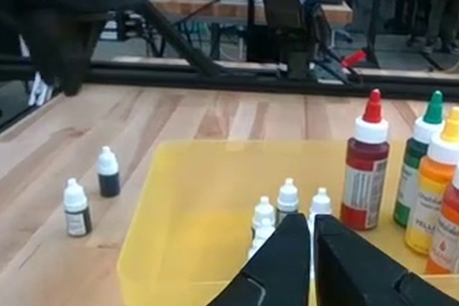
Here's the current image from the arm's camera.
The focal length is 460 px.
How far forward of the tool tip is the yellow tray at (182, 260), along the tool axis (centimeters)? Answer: 21.0cm.
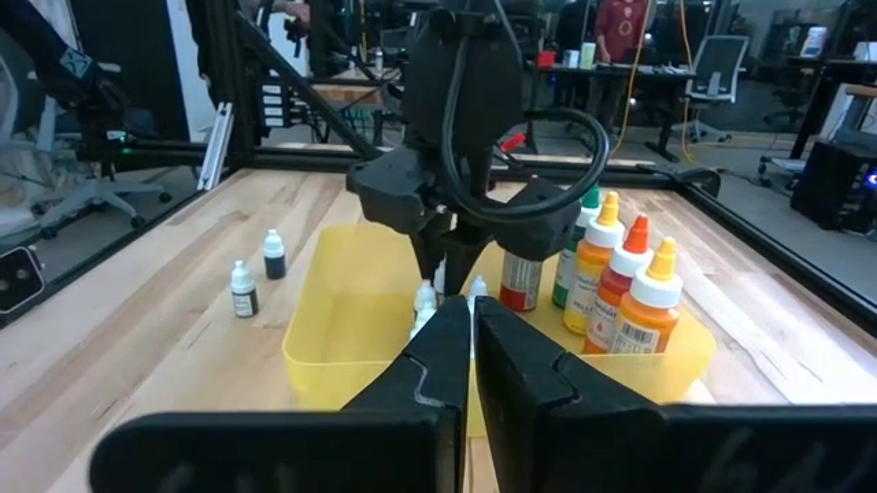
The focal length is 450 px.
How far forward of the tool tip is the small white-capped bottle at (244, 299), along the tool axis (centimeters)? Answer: 23.4cm.
